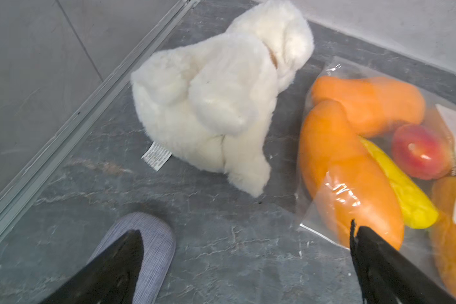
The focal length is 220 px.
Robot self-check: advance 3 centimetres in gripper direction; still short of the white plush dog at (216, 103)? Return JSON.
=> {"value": true}
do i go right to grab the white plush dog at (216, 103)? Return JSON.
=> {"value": false}
